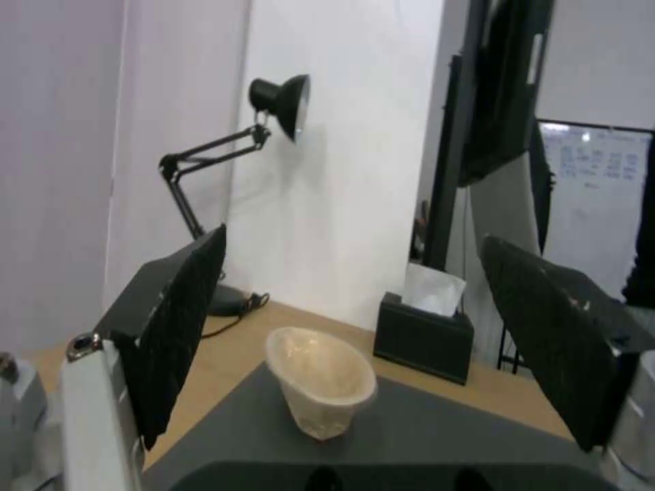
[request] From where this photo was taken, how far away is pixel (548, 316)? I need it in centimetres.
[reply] 9.7 cm
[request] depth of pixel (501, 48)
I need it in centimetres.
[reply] 84.5 cm
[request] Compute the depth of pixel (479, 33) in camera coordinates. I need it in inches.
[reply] 36.0 in
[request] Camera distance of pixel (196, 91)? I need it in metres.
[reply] 0.973 m
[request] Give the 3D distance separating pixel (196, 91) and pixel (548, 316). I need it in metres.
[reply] 1.048 m
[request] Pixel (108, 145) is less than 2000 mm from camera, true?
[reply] Yes
